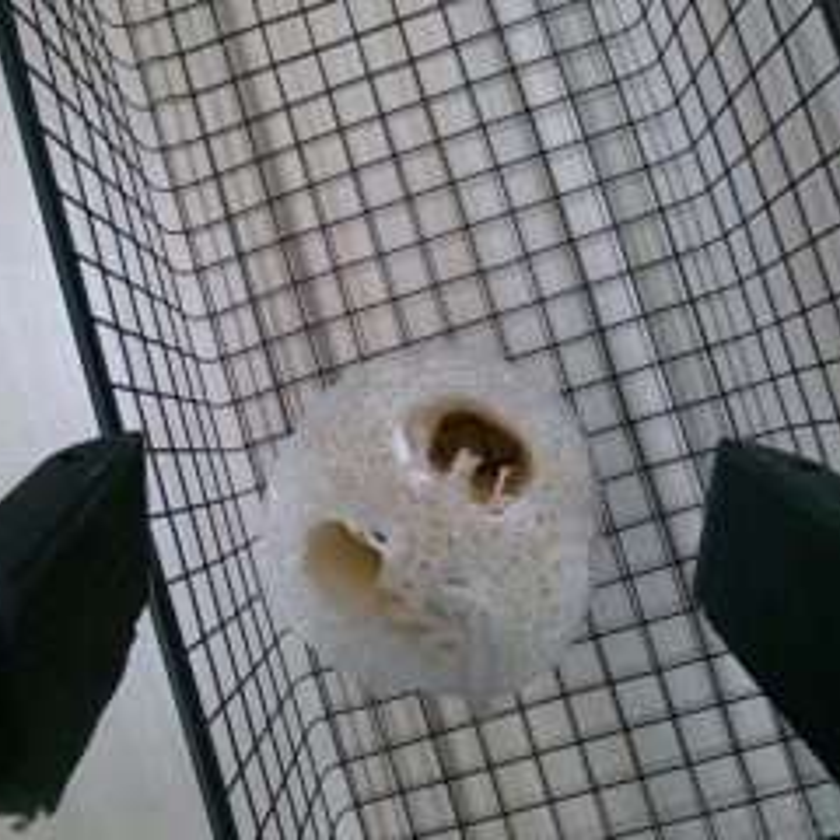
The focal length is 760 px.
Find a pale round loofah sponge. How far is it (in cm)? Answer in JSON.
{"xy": [428, 533], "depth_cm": 13.3}
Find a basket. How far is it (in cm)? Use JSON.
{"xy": [579, 183], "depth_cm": 21.1}
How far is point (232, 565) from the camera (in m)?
0.22
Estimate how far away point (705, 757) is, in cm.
20.2
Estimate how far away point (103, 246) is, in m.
0.23
